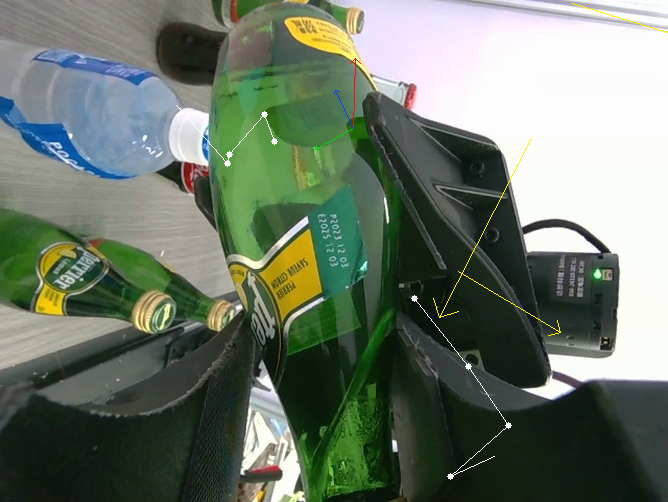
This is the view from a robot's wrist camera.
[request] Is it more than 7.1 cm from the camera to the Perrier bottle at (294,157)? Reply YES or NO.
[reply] YES
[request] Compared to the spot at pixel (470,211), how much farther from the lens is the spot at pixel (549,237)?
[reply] ~65.9 cm
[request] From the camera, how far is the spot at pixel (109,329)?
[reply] ~50.2 cm
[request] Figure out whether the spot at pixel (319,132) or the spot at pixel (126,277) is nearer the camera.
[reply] the spot at pixel (319,132)
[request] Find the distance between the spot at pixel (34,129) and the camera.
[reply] ~21.8 cm
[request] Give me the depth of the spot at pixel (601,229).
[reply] ~81.1 cm
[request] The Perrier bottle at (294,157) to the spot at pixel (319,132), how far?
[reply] ~1.1 cm
